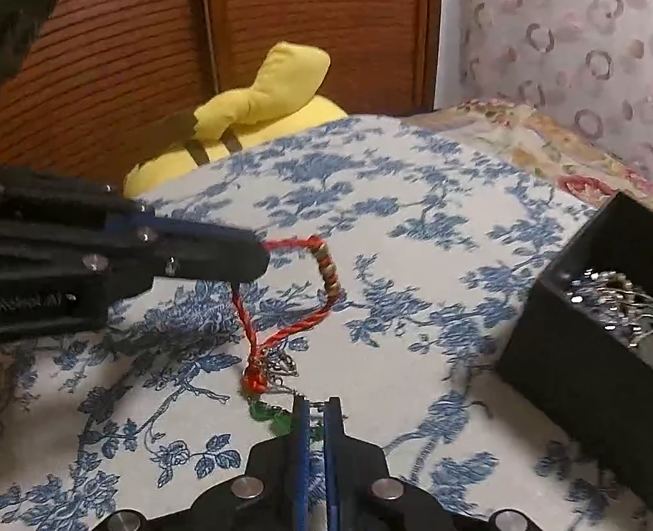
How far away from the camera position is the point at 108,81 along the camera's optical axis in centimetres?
61.4

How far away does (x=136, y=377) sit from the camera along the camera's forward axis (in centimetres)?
16.2

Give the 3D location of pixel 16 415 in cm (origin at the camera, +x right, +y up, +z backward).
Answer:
(-15.4, -6.9, -14.1)

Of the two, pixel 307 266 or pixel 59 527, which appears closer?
pixel 59 527

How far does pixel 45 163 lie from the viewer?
59.4 cm

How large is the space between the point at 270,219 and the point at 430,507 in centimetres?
21.1

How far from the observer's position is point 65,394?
15.3 cm

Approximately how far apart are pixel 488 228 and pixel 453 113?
3.433 ft

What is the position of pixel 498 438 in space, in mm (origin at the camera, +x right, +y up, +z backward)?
(69, -67, -136)

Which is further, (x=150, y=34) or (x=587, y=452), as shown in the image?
(x=150, y=34)

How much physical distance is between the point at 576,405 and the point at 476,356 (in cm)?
5.3

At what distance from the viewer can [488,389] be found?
0.154 meters

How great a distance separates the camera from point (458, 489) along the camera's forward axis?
0.398 ft

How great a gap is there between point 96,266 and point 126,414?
92 millimetres

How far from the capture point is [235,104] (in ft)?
1.718

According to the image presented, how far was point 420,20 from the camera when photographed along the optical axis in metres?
1.050

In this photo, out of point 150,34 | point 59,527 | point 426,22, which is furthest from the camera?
point 426,22

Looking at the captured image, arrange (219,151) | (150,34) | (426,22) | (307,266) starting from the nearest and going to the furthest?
(307,266) < (219,151) < (150,34) < (426,22)

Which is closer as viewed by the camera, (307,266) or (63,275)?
(63,275)

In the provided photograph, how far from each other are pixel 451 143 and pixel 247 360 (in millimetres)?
285

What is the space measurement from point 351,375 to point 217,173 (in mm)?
218

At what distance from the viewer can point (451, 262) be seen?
0.219 meters

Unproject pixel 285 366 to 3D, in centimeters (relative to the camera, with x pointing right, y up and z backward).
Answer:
(-1.8, -4.3, -16.7)
